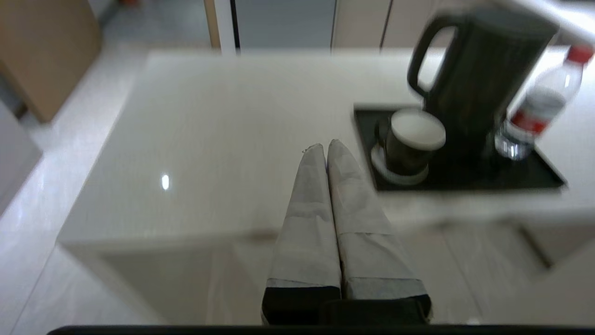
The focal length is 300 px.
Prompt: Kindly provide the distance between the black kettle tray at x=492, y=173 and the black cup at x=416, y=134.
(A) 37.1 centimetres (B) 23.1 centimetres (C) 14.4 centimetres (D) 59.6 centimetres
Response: B

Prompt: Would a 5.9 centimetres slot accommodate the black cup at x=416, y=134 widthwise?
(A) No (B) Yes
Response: A

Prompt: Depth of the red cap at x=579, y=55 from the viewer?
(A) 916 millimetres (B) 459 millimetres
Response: B

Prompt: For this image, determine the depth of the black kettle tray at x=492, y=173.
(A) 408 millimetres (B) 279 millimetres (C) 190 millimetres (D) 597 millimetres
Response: D

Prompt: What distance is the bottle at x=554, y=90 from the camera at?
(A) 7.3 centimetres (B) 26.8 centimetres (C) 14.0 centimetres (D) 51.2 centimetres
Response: D

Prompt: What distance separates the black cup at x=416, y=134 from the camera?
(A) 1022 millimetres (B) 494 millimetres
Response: B

